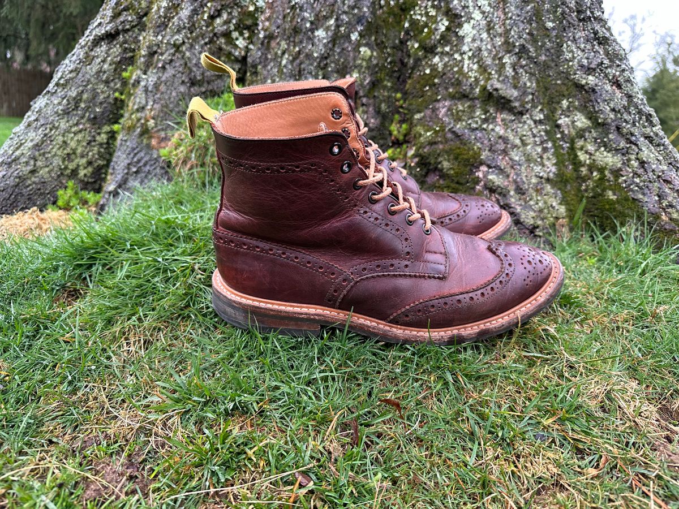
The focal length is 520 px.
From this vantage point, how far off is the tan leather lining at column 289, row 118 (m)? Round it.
approx. 0.42 meters
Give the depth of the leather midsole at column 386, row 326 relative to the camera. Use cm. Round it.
approx. 47 centimeters
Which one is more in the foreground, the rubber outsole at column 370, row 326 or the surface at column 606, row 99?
the rubber outsole at column 370, row 326
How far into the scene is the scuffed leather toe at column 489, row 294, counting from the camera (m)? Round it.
approx. 0.47 meters
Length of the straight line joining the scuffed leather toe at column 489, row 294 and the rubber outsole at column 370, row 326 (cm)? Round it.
approx. 11 centimeters
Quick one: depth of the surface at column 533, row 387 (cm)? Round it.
approx. 44 centimeters
